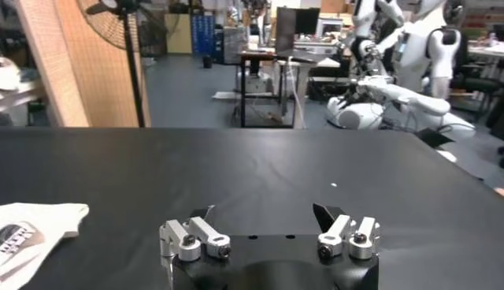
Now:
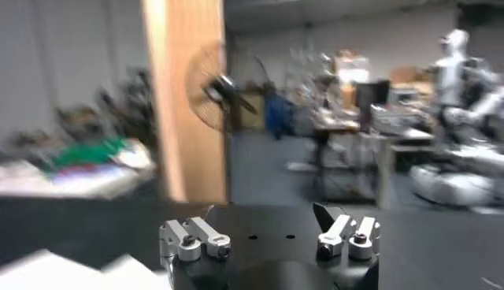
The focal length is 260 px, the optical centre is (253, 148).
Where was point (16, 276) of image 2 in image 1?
out of view
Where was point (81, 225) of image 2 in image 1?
out of view
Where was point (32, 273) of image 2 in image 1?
out of view
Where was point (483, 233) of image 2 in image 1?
[340, 146]
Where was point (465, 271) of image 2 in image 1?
[313, 176]
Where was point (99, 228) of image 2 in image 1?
out of view
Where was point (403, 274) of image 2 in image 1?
[262, 182]
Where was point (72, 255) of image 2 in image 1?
out of view
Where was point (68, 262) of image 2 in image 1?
out of view
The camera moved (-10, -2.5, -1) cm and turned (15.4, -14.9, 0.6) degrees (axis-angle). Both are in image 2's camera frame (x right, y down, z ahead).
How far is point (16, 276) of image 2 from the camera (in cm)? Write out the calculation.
Same point in image 1: out of view, so can't triangulate
Depth by eye ≈ 45.7 cm
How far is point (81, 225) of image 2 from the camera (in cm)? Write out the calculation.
Same point in image 1: out of view, so can't triangulate
Depth by eye ≈ 64.9 cm
